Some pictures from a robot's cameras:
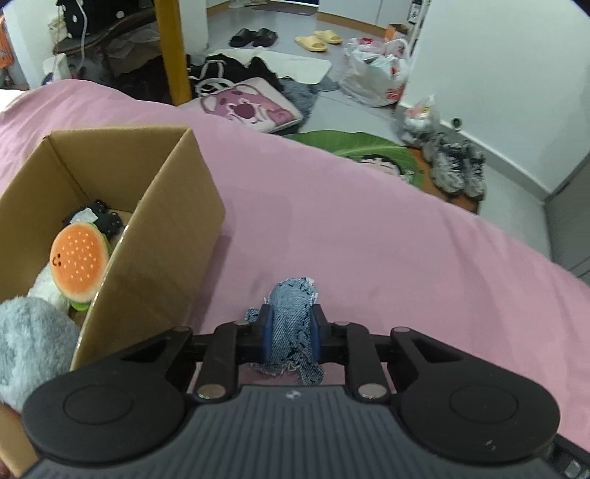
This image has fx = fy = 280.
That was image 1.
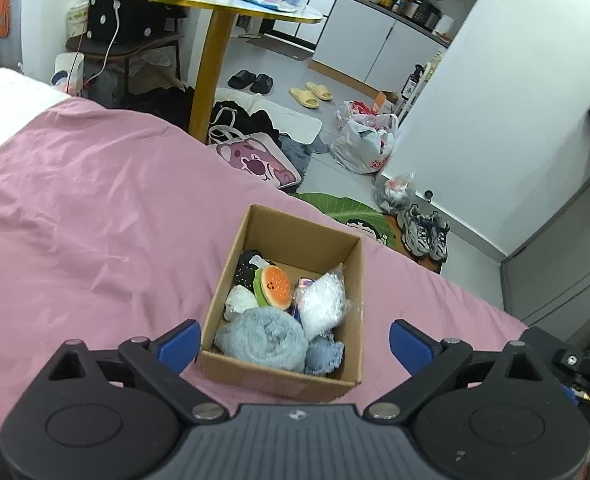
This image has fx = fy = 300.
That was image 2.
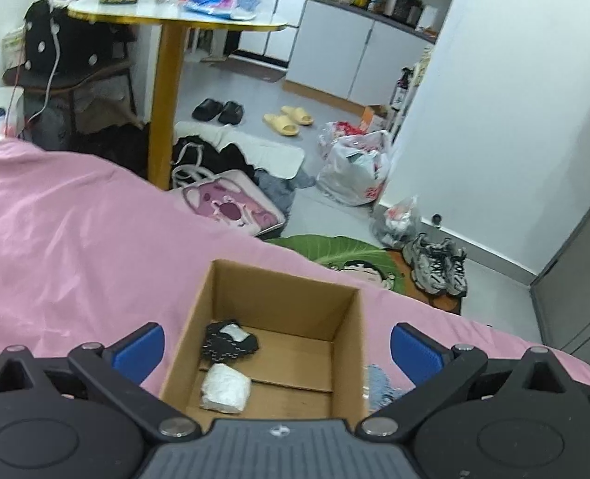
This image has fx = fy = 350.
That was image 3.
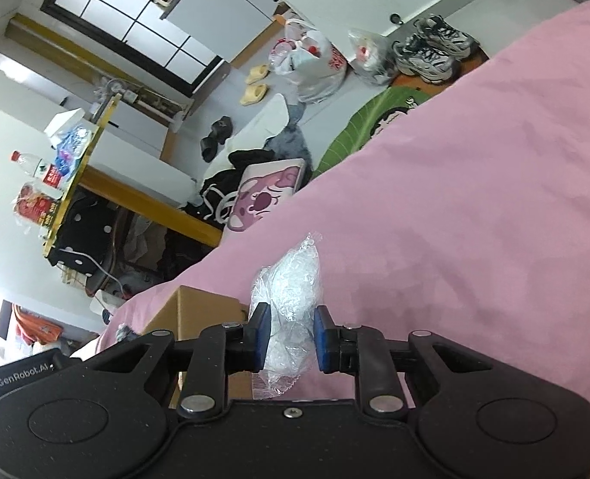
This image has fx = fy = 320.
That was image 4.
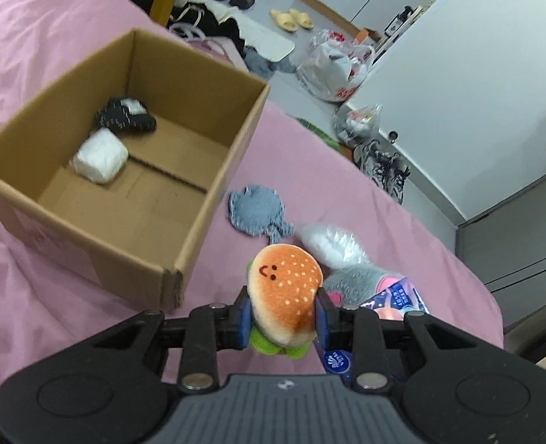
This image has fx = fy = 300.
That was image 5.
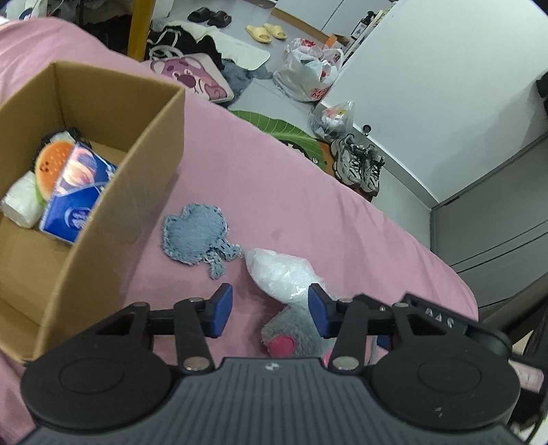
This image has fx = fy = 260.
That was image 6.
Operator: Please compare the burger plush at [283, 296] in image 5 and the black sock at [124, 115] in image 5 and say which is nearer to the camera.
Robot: burger plush
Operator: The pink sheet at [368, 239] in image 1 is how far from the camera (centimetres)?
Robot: 21.1
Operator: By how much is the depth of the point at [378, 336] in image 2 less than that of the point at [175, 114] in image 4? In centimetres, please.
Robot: 235.6
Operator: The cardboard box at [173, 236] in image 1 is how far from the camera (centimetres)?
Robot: 12.4
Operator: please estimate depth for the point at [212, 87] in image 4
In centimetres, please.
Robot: 247.0
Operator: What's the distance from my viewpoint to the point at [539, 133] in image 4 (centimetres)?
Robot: 18.8
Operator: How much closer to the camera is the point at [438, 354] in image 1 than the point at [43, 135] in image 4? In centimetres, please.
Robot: 102.8
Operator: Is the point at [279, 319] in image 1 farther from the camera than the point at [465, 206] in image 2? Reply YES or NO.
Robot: NO.
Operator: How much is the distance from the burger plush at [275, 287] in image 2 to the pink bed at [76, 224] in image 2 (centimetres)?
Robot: 30.6
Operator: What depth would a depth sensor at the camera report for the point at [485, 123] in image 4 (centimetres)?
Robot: 22.9
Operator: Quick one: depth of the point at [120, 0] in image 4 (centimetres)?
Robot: 185.6
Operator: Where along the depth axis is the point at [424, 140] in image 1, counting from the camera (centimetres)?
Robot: 89.6
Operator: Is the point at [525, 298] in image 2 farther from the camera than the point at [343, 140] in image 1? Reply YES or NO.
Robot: YES.
